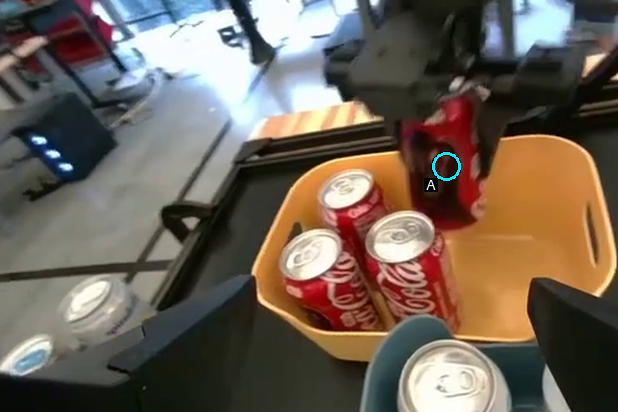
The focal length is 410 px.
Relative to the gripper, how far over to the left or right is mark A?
Around 55 mm right.
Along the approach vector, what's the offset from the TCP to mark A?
Estimated 205 mm.
